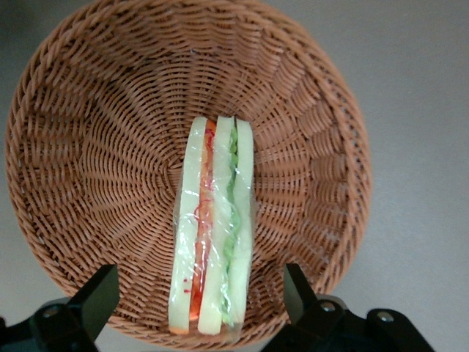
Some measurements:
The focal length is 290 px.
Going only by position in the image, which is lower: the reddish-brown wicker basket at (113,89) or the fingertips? the fingertips
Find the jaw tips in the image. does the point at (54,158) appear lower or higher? higher
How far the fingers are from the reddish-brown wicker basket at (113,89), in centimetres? roughly 18.8 cm
